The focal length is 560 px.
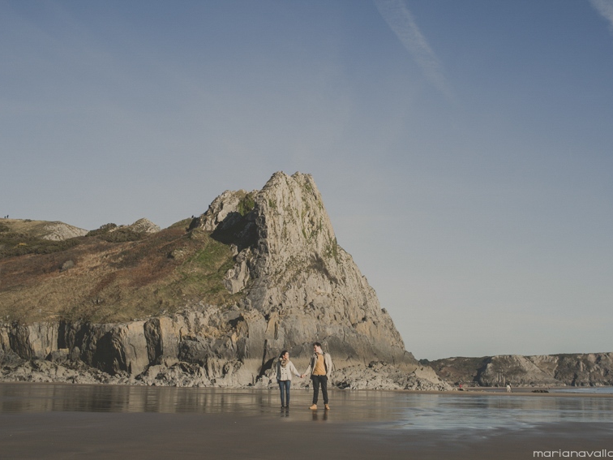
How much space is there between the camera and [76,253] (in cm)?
7127

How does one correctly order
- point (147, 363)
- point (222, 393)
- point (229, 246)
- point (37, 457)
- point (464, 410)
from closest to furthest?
point (37, 457), point (464, 410), point (222, 393), point (147, 363), point (229, 246)

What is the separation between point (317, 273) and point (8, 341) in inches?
1194

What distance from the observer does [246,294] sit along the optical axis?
186 feet

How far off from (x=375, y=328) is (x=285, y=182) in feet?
71.6

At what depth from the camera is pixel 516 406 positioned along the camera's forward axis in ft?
74.6

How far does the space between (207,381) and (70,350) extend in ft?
48.1

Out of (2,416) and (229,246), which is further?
(229,246)

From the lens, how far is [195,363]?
45.6m

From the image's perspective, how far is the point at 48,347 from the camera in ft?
166

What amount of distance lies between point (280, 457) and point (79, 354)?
155 feet

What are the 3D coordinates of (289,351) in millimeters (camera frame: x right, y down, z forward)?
(-1426, 10436, 47722)

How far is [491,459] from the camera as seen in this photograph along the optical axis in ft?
24.2

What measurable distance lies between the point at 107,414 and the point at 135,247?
196 ft

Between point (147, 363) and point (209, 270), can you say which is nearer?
point (147, 363)

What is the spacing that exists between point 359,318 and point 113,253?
104 feet

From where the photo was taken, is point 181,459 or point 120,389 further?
point 120,389

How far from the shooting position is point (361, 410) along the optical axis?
1723 centimetres

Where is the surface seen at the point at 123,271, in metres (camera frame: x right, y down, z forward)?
(-20.31, 4.60, 61.87)

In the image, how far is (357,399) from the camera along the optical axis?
26.4m

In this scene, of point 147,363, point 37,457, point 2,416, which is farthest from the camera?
point 147,363

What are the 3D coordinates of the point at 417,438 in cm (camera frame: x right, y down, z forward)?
(190, 356, 949)

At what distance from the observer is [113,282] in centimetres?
5850
